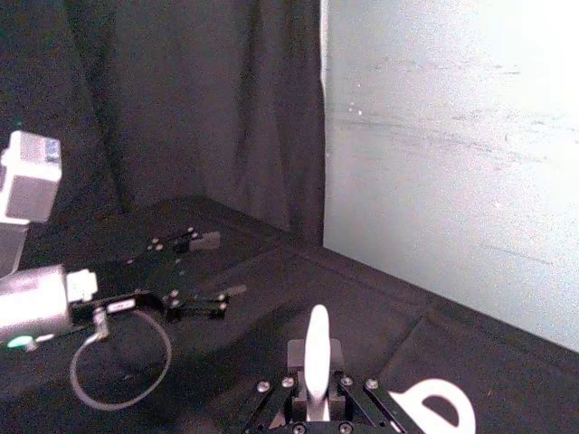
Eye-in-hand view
The surface at (342,415) or the surface at (344,120): which one is nearer the camera? Reply in plain English.
It looks like the surface at (342,415) is nearer.
Let me know the depth of the surface at (156,158). Reply in plain English.
75.9 cm, roughly.
How much larger is the depth of the surface at (441,289) than that of the surface at (27,217)? Reply in plain English.
My estimate is 60.4 cm.
Of the two, the surface at (158,110) and the surface at (287,225), which is closest to the camera? Reply in plain English.
It's the surface at (158,110).
Could you tell me how far apart the surface at (287,225) and the surface at (344,120) really are? Reply in plain English.
Best guess: 30.7 cm.
